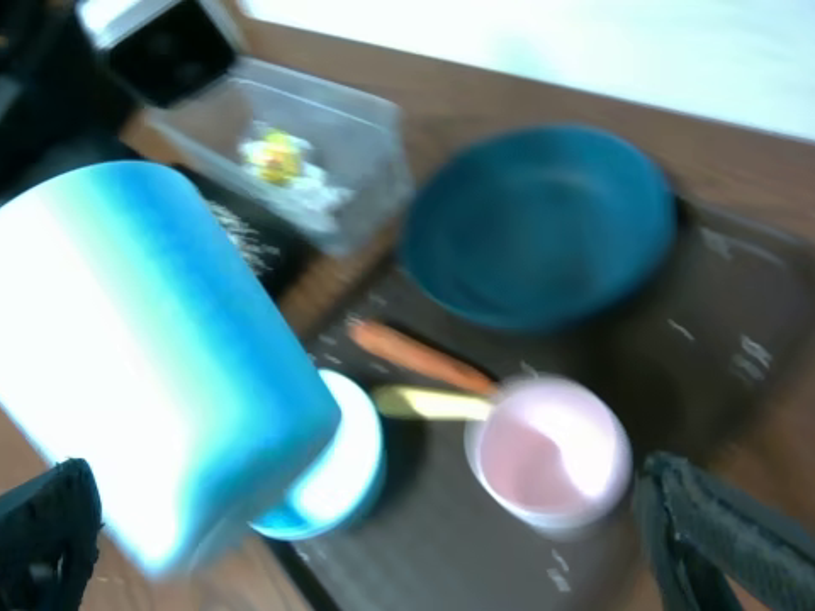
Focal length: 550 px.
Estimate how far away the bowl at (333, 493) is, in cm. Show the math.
True size: about 10.8 cm
Opposite edges: (300, 539), (366, 393)
Apparent size = sqrt((366 - 300)^2 + (539 - 393)^2) = 160 px
Depth = focal length * true size / apparent size = 550 * 10.8 / 160 = 37.1 cm
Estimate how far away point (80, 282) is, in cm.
12.1
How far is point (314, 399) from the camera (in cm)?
13.4
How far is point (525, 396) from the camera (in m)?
0.313
